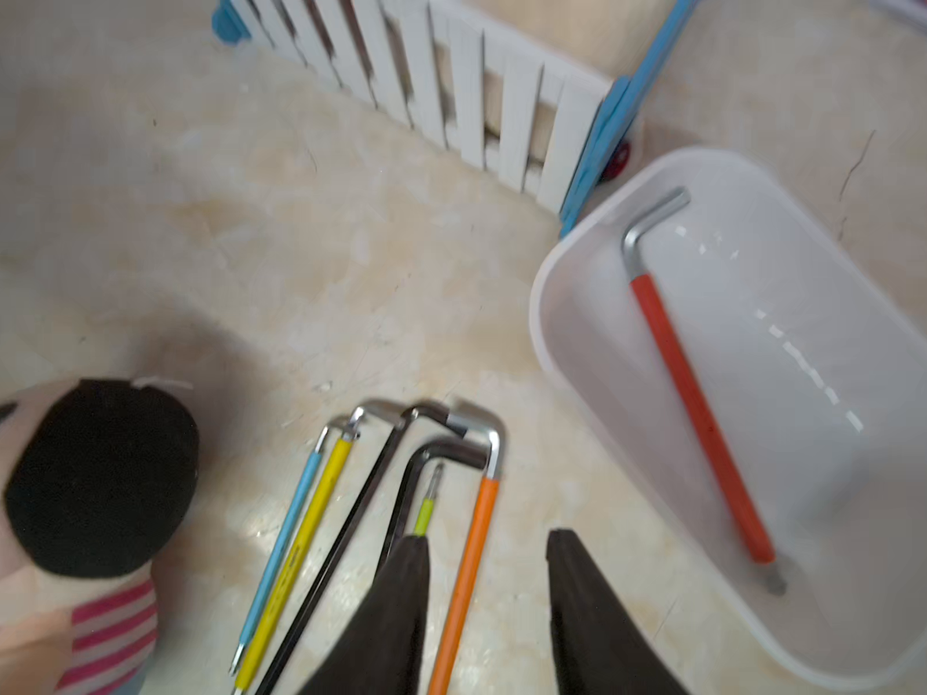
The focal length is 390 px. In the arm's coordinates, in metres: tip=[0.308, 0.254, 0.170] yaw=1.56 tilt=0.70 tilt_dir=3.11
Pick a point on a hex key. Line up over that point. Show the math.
Hex key: pixel (427, 409)
Spot straight below the gripper: (480, 489)
Gap right in the image ≈ -0.034 m
Gap up in the image ≈ 0.046 m
Image right, in the arm's axes = (cos(yaw), sin(yaw)) = (cos(1.56), sin(1.56)) = (0.011, 1.000)
Image up, in the arm's axes = (-sin(yaw), cos(yaw)) = (-1.000, 0.011)
Move = gap right * image right + gap up * image up = -0.034 * (0.011, 1.000) + 0.046 * (-1.000, 0.011) = (-0.046, -0.033) m
New position = tip + move = (0.308, 0.254) + (-0.046, -0.033) = (0.262, 0.221) m
Distance to move = sqrt((-0.046)^2 + (-0.033)^2) = 0.057 m
Lined up before the move (within 0.02 m)? 0.057 >= 0.02, so no
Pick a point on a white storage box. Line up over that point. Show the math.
White storage box: pixel (879, 461)
Spot straight below the gripper: (480, 489)
Gap right in the image ≈ 0.253 m
Gap up in the image ≈ 0.018 m
Image right, in the arm's axes = (cos(yaw), sin(yaw)) = (cos(1.56), sin(1.56)) = (0.011, 1.000)
Image up, in the arm's axes = (-sin(yaw), cos(yaw)) = (-1.000, 0.011)
Move = gap right * image right + gap up * image up = 0.253 * (0.011, 1.000) + 0.018 * (-1.000, 0.011) = (-0.015, 0.253) m
New position = tip + move = (0.308, 0.254) + (-0.015, 0.253) = (0.293, 0.507) m
Distance to move = sqrt((-0.015)^2 + 0.253^2) = 0.253 m
Lined up before the move (within 0.02 m)? 0.253 >= 0.02, so no
